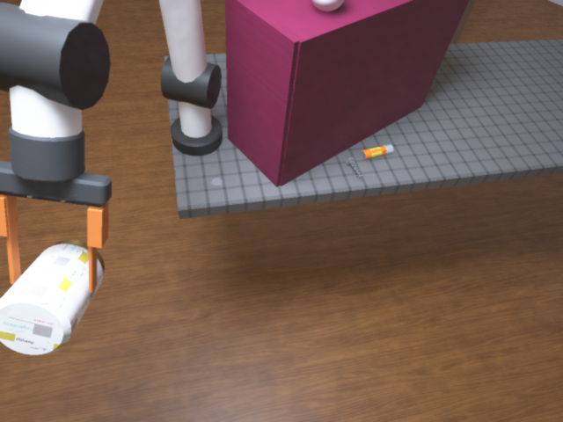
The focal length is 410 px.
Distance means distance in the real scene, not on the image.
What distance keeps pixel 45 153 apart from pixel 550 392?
1.544 meters

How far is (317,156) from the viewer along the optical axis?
0.845 metres

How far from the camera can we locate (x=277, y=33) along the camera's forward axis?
602mm

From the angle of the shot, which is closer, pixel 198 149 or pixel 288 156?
pixel 288 156

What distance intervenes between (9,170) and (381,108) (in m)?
0.704

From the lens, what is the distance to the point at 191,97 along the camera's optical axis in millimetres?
752

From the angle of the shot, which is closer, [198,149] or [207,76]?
[207,76]

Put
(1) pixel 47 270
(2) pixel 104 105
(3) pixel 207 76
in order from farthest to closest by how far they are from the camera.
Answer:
(2) pixel 104 105 → (3) pixel 207 76 → (1) pixel 47 270

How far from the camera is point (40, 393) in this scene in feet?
3.857

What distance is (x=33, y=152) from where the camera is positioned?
0.401 metres

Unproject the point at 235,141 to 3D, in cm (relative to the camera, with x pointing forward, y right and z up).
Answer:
(88.0, -9.8, 14.7)

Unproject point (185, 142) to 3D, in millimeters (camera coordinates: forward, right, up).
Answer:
(835, -195, 138)

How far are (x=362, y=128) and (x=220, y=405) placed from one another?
2.879ft

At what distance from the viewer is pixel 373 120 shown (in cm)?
90.7

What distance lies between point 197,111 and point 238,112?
0.079 meters

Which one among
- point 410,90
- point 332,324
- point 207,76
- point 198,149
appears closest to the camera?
point 207,76

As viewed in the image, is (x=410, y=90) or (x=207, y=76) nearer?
(x=207, y=76)

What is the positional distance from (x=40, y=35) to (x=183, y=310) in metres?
1.120

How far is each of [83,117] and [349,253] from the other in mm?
1339

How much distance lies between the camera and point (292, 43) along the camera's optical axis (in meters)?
0.586

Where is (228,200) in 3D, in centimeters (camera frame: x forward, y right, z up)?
(79.9, -10.3, 2.1)

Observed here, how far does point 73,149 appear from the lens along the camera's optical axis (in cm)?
42.1

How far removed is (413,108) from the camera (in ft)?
3.309
